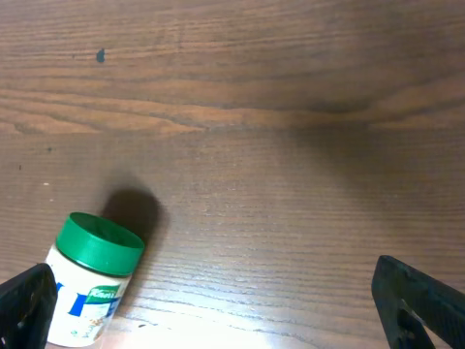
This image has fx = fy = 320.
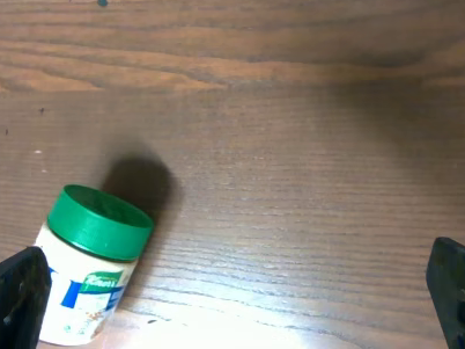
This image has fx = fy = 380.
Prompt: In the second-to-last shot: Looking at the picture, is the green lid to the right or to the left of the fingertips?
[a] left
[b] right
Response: a

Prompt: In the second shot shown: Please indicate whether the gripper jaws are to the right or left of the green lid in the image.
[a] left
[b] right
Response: b

